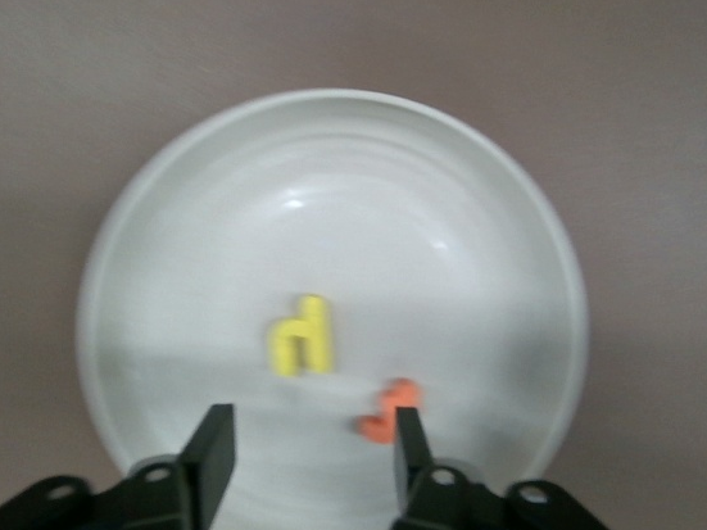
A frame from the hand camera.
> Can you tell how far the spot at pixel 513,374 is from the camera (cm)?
21.5 cm
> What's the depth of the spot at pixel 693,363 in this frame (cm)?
23.2 cm
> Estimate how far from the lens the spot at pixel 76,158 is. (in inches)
8.3 in
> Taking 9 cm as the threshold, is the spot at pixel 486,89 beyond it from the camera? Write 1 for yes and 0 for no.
1
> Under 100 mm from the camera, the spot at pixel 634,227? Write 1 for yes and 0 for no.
0
